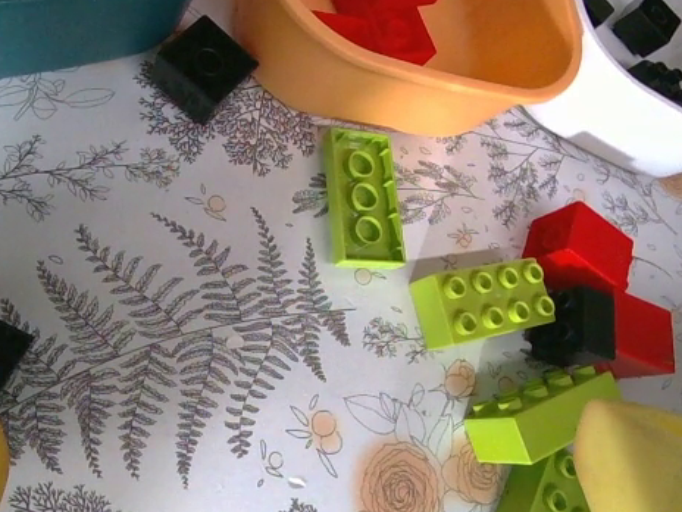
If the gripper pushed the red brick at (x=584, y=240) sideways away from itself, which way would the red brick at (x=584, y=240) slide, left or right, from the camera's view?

right

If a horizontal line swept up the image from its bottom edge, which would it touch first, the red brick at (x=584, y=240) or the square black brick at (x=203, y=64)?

the red brick

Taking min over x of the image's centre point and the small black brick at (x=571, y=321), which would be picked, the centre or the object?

the centre

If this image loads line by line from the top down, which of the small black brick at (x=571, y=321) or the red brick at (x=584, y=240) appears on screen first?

the red brick

